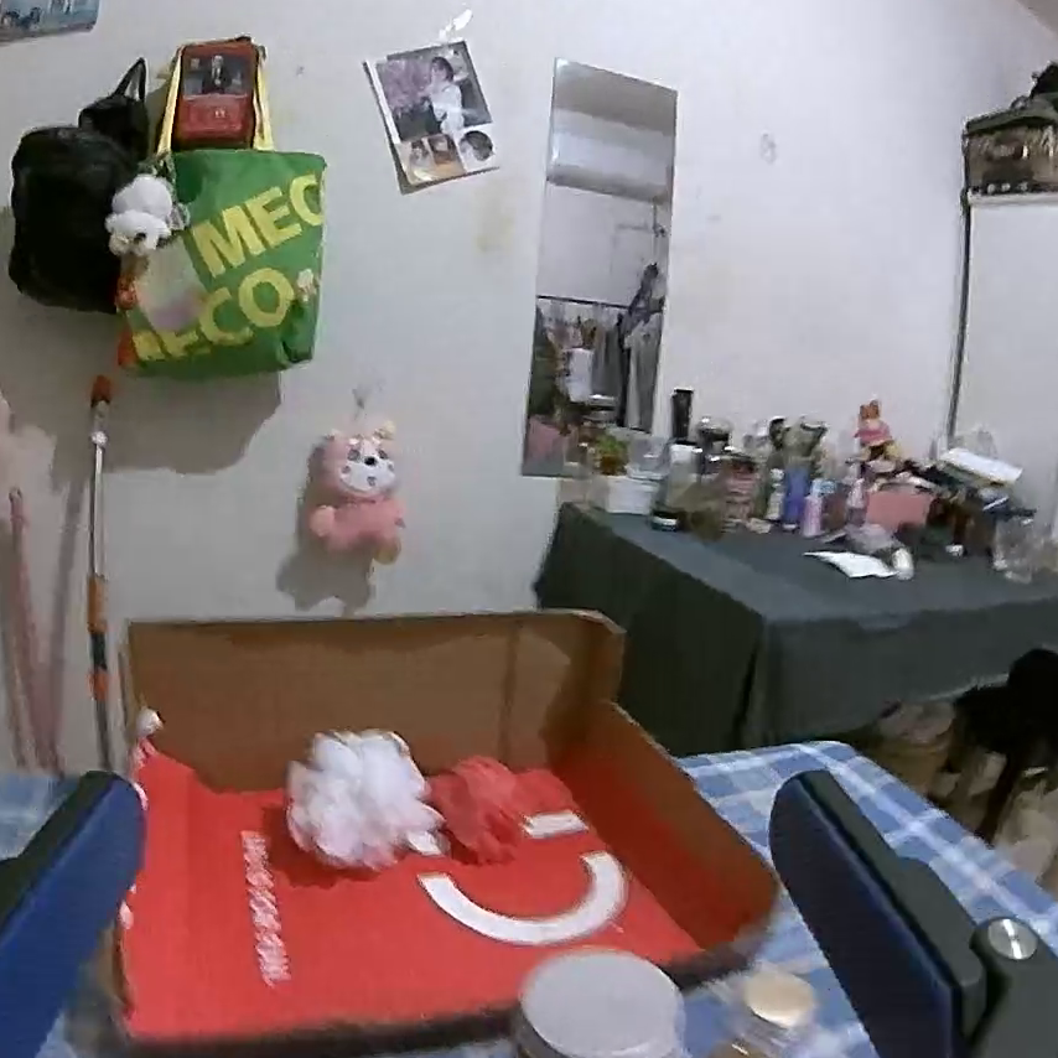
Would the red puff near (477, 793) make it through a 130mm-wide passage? Yes.
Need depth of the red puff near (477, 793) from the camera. About 49cm.
